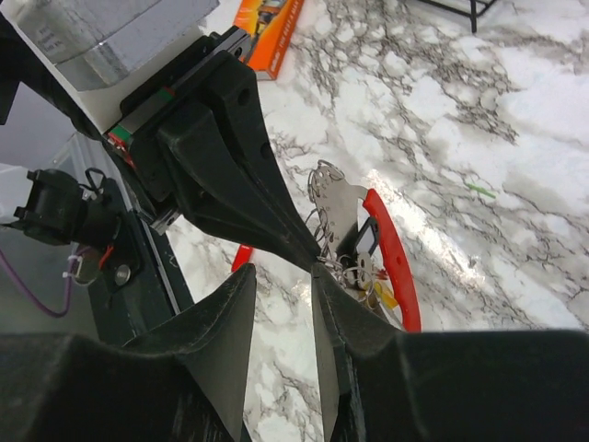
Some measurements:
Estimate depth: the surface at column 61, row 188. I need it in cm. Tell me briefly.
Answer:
About 46.2 cm.
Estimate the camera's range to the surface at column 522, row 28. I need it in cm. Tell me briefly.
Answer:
Depth: 35.8 cm.
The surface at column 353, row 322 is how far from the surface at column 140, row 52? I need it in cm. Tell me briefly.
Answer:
~8.3 cm
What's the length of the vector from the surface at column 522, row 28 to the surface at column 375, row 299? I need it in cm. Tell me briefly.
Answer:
Straight line: 32.7 cm.
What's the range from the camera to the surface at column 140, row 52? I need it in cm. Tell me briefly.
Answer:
I'd estimate 8.8 cm.
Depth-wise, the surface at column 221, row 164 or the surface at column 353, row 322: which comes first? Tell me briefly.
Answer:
The surface at column 353, row 322 is closer.
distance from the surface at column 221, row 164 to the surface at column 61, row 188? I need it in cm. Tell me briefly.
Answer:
It's about 40.9 cm.
